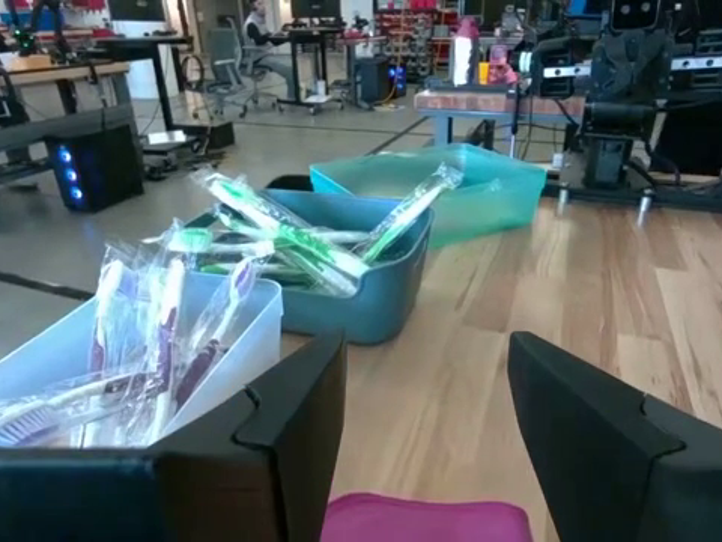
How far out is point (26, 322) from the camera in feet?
6.766

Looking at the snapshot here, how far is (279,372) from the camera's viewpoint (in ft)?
0.273

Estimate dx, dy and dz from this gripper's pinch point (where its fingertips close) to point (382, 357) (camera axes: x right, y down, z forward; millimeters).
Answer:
(2, 47, 271)

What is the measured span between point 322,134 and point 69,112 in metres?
2.019

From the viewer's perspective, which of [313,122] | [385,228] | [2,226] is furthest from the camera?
[313,122]

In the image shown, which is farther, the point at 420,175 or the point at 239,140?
the point at 239,140

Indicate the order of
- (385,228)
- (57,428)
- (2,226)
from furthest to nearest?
(2,226) > (385,228) > (57,428)

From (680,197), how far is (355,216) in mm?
472

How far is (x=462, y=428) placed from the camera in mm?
311

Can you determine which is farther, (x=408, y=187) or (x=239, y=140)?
(x=239, y=140)

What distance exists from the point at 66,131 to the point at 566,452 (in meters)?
3.776

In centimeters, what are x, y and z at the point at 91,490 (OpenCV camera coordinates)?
(-1.9, 1.6, 3.6)

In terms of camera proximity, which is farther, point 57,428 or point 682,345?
point 682,345

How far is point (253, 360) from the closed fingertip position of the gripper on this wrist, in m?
0.239

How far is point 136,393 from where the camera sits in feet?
0.911

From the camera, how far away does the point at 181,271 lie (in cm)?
34.3

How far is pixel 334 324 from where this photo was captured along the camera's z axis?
15.14 inches

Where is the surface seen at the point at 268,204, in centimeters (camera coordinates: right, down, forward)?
(-8.0, -5.9, 43.2)

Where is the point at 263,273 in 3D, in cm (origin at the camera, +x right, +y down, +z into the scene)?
(-7.9, 0.2, 40.2)

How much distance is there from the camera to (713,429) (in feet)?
0.201

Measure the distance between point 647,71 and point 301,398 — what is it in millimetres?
553

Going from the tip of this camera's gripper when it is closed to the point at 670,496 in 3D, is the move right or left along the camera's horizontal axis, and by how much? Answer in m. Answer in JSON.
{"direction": "right", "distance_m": 0.020}

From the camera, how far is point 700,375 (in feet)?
1.128

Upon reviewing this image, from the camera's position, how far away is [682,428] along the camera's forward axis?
0.062m

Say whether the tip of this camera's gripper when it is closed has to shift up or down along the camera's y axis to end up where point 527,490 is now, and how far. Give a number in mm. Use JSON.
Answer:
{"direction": "down", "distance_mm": 103}

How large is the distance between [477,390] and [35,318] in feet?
7.427

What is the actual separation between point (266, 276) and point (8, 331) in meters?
2.102
